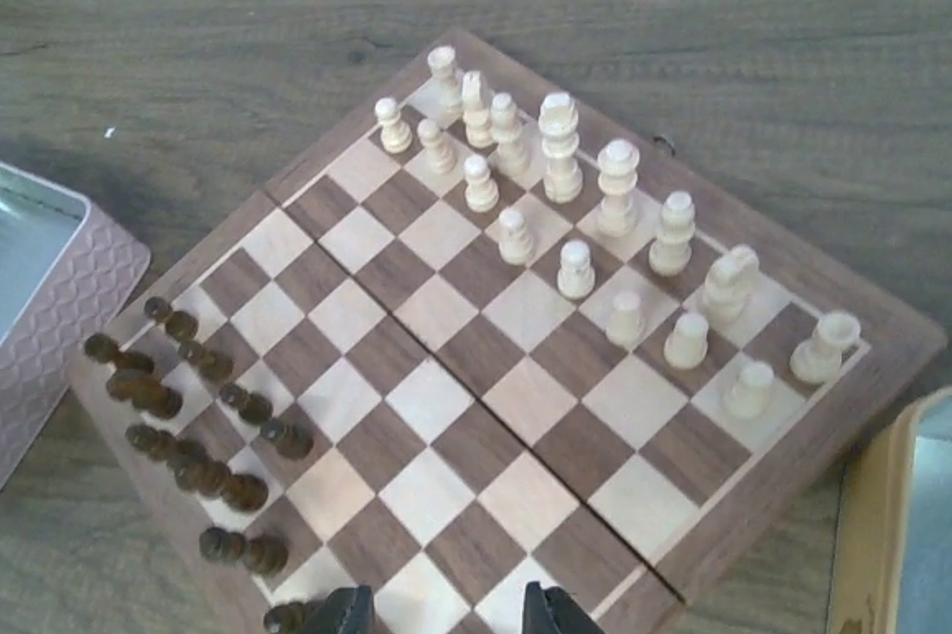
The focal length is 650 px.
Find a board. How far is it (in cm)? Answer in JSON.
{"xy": [574, 465], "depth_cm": 25.5}
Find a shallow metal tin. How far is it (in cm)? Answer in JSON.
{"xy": [23, 267], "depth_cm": 40.3}
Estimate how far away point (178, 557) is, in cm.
30.9
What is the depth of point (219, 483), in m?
0.25
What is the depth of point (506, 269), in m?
0.29
